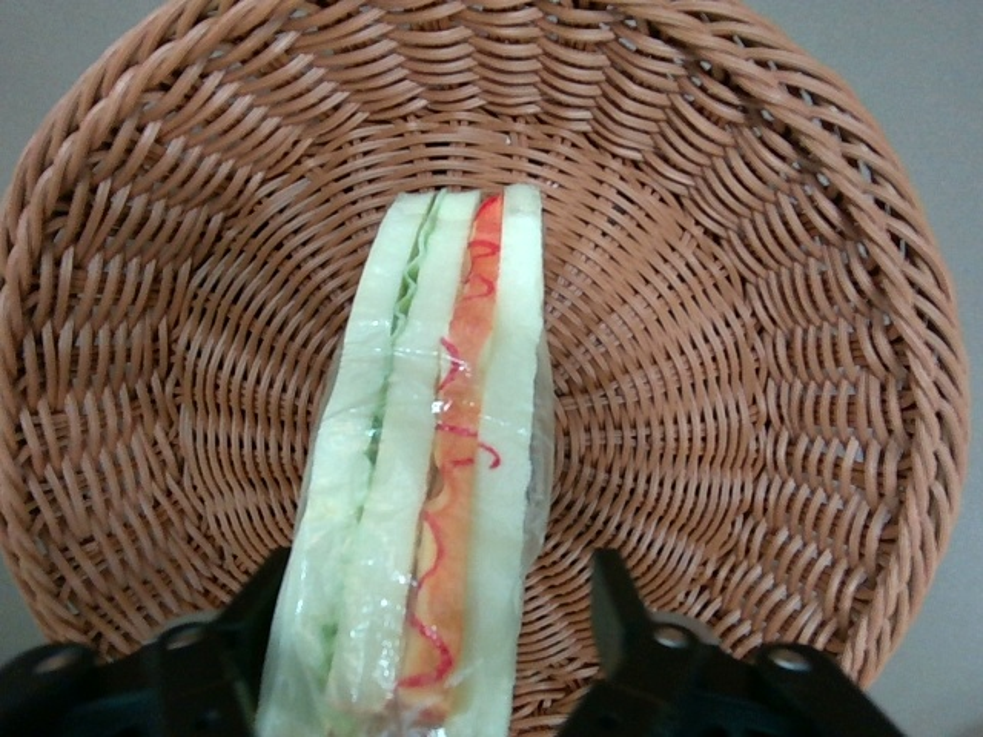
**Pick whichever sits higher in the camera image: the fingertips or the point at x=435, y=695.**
the fingertips

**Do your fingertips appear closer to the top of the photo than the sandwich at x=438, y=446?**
no

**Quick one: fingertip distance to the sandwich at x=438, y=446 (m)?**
0.048

